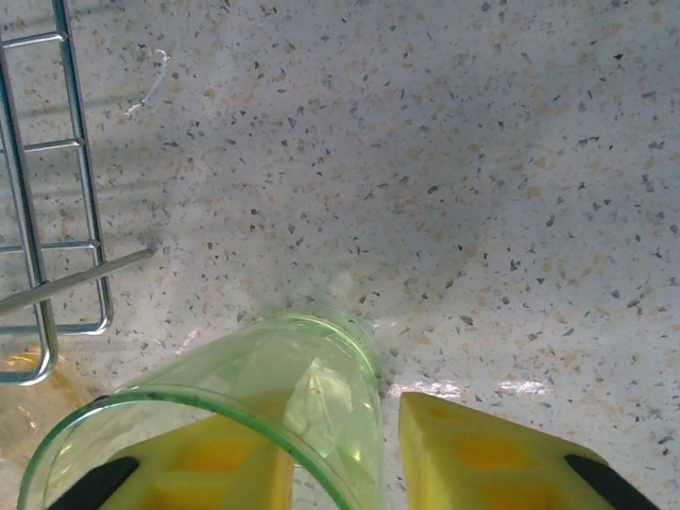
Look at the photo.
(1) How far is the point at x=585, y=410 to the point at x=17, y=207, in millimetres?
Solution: About 169 mm apart.
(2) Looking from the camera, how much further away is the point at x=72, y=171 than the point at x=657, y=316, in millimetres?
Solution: By about 32 mm.
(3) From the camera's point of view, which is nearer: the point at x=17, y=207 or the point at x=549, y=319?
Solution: That's the point at x=17, y=207.
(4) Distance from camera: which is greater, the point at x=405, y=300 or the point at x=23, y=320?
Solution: The point at x=23, y=320 is further.
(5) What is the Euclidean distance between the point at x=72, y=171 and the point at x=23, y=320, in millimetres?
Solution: About 69 mm apart.
